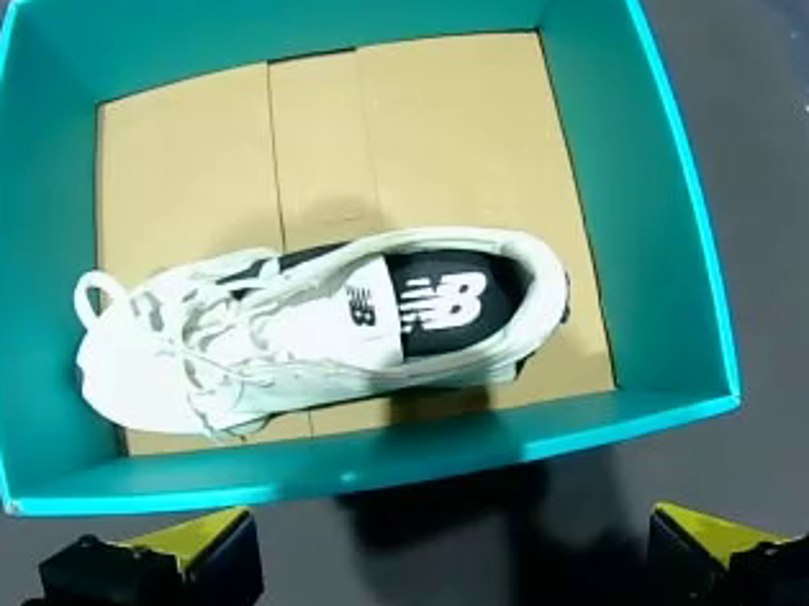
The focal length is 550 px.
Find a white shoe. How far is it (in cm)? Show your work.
Pixel: (314, 322)
Opposite edges: (312, 250), (333, 403)
Size in the image = sqrt((333 - 312)**2 + (403 - 250)**2) = 154 px
True size ~ 7.6 cm
Depth = focal length * true size / size in the image = 550 * 7.6 / 154 = 27.1 cm
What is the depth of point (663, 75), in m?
0.252
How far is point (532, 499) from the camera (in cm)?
36.0
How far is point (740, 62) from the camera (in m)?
0.425
